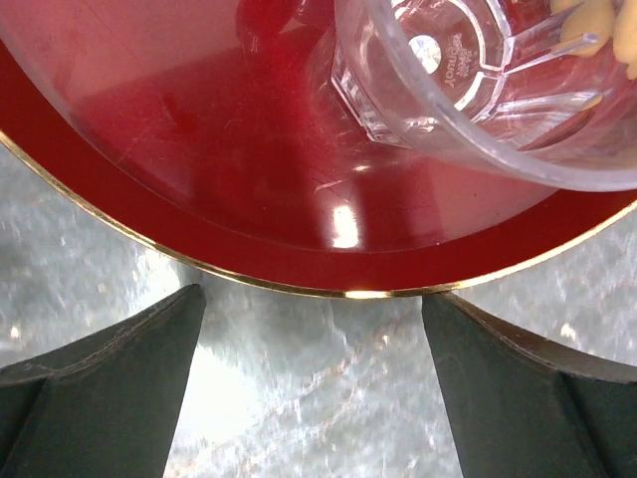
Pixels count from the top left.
What's the depth of the red plate at pixel (249, 199) in this frame? Tell me briefly.
Answer:
Around 12.7 centimeters.
What's the depth of the spot at pixel (480, 451) in this frame? Tell me briefly.
Answer:
Around 10.0 centimeters.
What's the depth of the spot at pixel (565, 56) in this frame? Tell me briefly.
Answer:
Around 12.2 centimeters.
What's the depth of the spot at pixel (226, 460) in this frame? Tell me briefly.
Answer:
Around 16.7 centimeters.
What's the depth of the spot at pixel (622, 336) in this frame? Tell me briefly.
Answer:
Around 17.5 centimeters.
